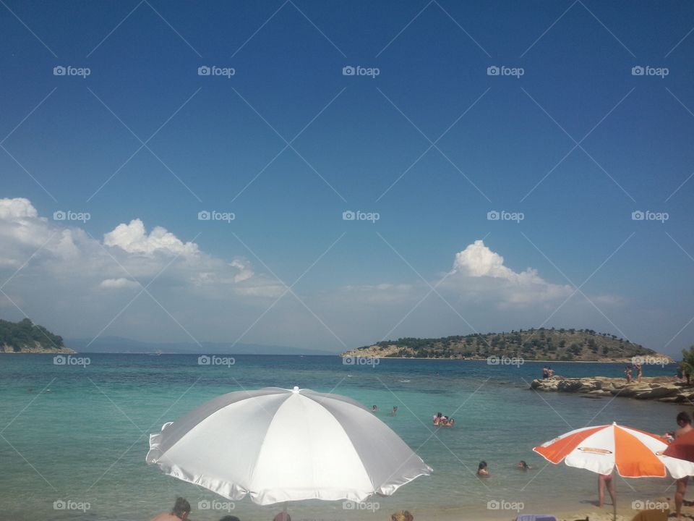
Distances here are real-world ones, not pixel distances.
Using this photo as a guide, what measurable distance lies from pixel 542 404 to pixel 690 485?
26661mm

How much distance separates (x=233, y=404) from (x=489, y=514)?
28.6 feet

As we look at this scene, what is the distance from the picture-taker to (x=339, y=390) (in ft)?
167

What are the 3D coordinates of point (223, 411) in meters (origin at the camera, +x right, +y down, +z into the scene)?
(-1.37, 1.67, 6.25)

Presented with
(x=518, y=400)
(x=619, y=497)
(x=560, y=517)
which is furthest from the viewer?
(x=518, y=400)

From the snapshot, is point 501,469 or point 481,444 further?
point 481,444

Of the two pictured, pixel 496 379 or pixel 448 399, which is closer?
pixel 448 399

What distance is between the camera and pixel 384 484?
19.1 feet

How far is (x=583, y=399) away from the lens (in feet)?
150

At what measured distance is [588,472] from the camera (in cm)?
1658

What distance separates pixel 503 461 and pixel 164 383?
43523mm

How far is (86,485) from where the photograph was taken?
14.6 m

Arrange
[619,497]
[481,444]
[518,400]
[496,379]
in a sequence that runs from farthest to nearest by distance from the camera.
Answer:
[496,379] → [518,400] → [481,444] → [619,497]

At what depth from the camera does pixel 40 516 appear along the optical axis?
39.2ft

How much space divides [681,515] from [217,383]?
54797mm

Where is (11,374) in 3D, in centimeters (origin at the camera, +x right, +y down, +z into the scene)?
(-3574, 1214, 6022)

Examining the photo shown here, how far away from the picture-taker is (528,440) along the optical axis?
76.6 ft

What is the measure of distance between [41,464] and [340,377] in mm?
59378

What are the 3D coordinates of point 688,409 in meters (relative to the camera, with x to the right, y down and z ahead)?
(22.12, 9.62, 36.56)

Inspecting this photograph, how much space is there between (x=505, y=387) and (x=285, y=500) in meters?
59.2

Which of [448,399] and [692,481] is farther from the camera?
[448,399]

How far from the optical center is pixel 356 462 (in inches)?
227

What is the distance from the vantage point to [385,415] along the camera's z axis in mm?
31719
